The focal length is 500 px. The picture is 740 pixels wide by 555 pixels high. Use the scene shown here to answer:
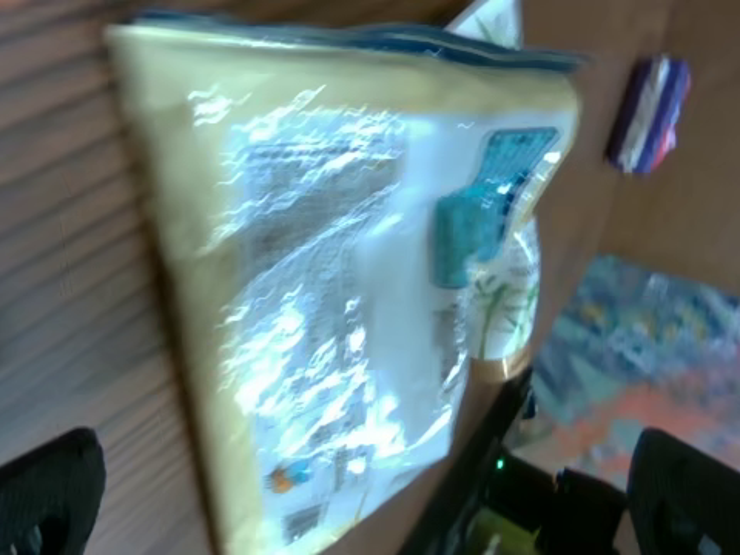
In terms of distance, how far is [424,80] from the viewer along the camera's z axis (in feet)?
0.437

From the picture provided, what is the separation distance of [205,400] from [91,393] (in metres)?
0.029

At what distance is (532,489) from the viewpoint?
48.0 centimetres

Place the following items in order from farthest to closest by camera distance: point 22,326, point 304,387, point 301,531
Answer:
1. point 301,531
2. point 304,387
3. point 22,326

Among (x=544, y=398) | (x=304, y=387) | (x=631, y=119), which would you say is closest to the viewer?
(x=304, y=387)

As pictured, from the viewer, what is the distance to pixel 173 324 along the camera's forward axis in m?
0.133

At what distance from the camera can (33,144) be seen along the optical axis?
0.297 ft

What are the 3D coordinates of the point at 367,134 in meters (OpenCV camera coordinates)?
(-0.001, -0.036, 0.128)

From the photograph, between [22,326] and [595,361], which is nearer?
[22,326]

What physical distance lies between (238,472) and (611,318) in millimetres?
1054

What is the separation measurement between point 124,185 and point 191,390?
0.064 metres

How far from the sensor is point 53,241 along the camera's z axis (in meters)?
0.099

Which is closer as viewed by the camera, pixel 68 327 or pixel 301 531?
pixel 68 327

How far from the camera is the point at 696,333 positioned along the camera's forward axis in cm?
95.3

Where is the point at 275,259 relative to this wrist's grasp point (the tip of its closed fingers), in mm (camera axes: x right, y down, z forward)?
(-21, -38, 31)

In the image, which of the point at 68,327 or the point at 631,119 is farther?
the point at 631,119

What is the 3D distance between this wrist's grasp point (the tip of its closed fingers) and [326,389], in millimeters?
66

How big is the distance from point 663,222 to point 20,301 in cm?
100.0

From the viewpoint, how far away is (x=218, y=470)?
15.2cm

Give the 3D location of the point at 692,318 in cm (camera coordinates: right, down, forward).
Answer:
(60.4, 7.6, 94.6)

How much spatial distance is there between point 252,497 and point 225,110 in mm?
123

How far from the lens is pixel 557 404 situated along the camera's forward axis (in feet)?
4.009

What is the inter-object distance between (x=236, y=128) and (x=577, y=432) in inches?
50.49

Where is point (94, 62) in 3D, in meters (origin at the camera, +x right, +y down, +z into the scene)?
(-0.053, -0.042, 0.095)

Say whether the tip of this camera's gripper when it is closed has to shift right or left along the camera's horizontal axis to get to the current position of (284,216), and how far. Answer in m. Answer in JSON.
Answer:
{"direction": "left", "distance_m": 0.018}

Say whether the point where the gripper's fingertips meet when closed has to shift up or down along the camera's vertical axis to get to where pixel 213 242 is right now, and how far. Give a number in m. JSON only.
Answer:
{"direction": "up", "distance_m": 0.042}

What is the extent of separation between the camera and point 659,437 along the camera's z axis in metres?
0.086
